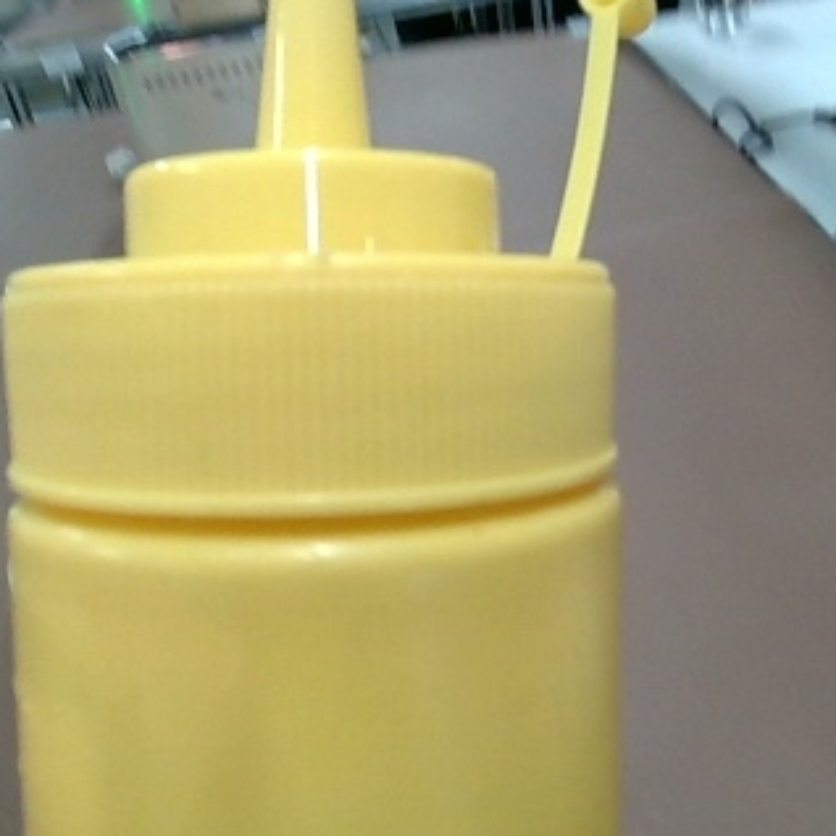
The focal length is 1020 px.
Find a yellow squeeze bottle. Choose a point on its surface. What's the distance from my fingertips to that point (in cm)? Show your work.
Where the fingertips would meet: pixel (368, 798), depth ≈ 16.4 cm
Yellow squeeze bottle: pixel (314, 527), depth ≈ 6.8 cm
Forward = object depth − fingertip depth = 6.8 − 16.4 = -9.6 cm
Right of the fingertips ≈ 0.3 cm
Down from the fingertips ≈ -5.3 cm
Straight-line distance = √(forward² + right² + down²) = √((-9.6)² + 0.3² + (-5.3)²) = 11.0 cm
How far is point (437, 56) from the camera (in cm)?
153.5
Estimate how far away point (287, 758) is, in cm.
6.8
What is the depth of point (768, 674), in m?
0.48
